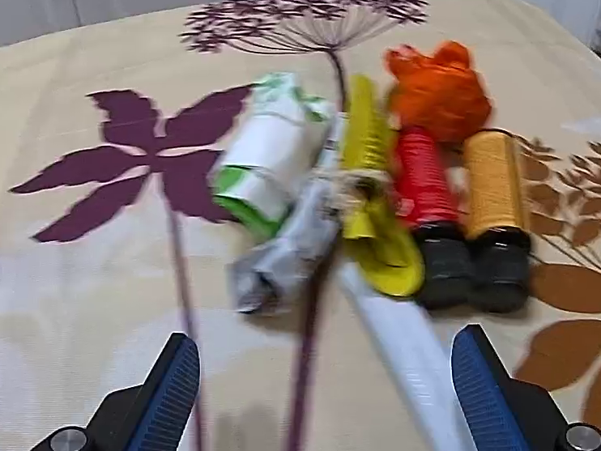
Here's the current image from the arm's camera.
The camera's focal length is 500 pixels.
The real-world width of the amber can at 490,154 is close to 2 centimetres.
The estimated distance from the orange bag at 441,95 to the amber can at 490,154 is 3 centimetres.
